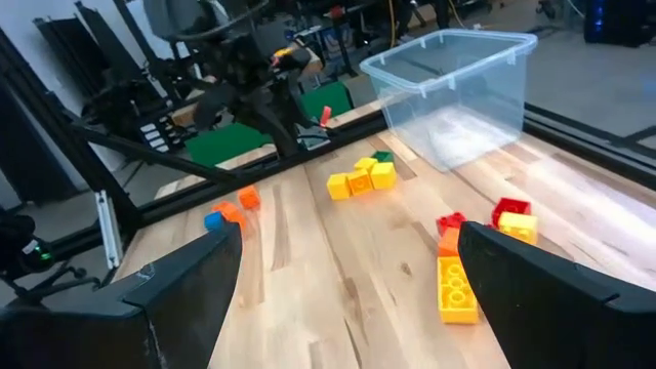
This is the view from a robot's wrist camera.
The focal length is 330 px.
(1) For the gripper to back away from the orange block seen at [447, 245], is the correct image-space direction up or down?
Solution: up
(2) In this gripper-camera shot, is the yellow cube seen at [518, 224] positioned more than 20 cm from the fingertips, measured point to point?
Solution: Yep.
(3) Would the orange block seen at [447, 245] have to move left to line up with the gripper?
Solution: Yep.
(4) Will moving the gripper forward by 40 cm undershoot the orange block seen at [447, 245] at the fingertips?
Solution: Nope.
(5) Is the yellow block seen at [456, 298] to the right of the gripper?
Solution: Yep.
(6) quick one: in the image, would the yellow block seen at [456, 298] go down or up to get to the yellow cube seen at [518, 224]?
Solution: up
